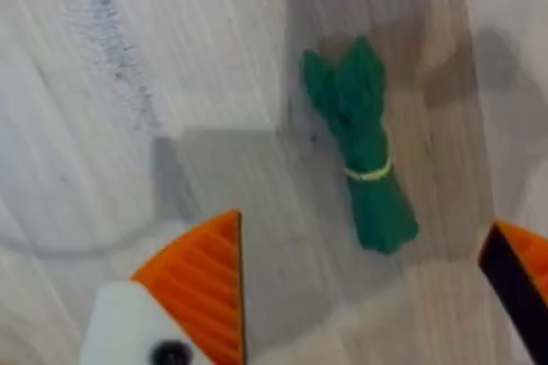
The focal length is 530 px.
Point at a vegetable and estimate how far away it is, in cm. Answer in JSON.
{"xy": [360, 162], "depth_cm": 24.1}
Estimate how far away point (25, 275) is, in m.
0.278
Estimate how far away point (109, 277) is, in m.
0.279
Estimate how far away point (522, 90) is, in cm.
24.3
